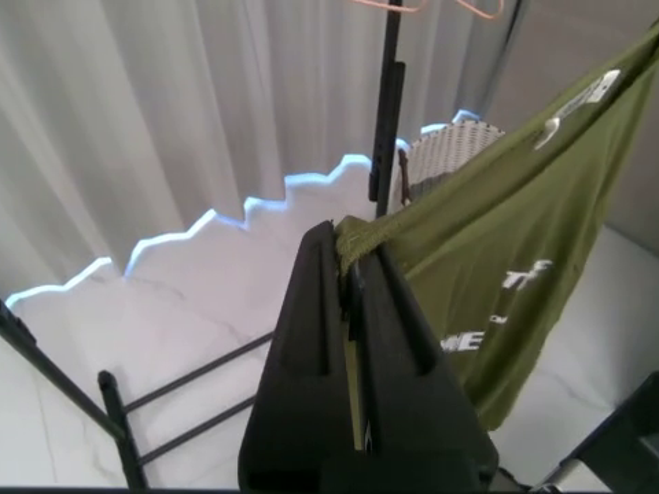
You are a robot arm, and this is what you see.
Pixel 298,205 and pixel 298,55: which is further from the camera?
Pixel 298,205 sits farther back.
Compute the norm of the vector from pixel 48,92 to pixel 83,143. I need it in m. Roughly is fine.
About 0.15 meters.
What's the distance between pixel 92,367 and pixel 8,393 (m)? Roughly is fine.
My estimate is 0.21 meters.
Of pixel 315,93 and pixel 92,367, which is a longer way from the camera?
Probably pixel 315,93.
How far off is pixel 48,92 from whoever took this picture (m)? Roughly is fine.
1.00 meters or so.
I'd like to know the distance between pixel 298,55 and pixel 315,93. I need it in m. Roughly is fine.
That's roughly 0.15 meters.
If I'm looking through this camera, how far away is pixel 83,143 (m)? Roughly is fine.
Close to 1.12 meters.
